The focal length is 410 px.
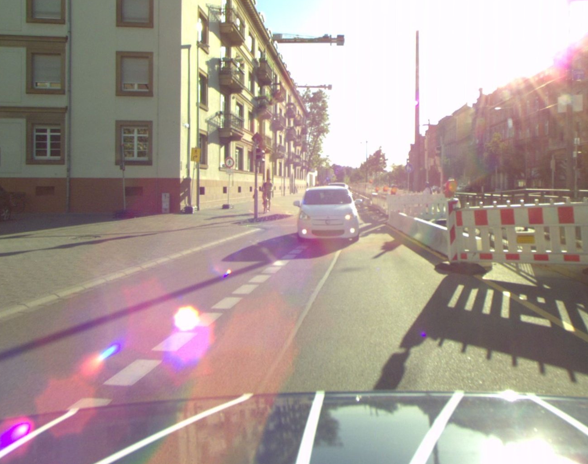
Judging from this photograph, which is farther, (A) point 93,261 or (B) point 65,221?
(B) point 65,221

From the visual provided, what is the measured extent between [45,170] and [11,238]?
22.9 feet

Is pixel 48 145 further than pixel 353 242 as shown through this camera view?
Yes

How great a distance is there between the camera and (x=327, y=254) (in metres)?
10.2

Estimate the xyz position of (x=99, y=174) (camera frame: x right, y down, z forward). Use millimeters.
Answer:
(-8731, -2671, 19018)

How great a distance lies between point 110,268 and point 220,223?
7992 mm

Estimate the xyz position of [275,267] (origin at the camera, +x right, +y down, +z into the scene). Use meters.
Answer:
(-0.34, 0.68, 8.40)

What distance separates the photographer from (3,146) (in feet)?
61.4

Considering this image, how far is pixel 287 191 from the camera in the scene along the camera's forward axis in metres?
52.8

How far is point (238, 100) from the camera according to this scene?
92.5ft

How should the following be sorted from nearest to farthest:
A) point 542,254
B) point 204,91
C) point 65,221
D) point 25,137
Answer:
1. point 542,254
2. point 65,221
3. point 25,137
4. point 204,91

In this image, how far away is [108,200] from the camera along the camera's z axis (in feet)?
62.8

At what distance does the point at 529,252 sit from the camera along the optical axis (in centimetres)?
620

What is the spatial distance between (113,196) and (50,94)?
5229mm

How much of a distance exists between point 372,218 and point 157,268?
12.2 m

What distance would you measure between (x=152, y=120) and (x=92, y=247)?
31.0ft

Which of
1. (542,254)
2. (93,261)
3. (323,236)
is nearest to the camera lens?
(542,254)

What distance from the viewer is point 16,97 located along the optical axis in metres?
18.4

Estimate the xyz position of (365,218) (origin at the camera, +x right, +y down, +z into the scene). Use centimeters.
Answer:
(339, -66, 1901)

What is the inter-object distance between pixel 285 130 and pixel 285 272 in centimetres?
4338

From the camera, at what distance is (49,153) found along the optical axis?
22945 millimetres

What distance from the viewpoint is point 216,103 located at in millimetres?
23611

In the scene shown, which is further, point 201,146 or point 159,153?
point 201,146
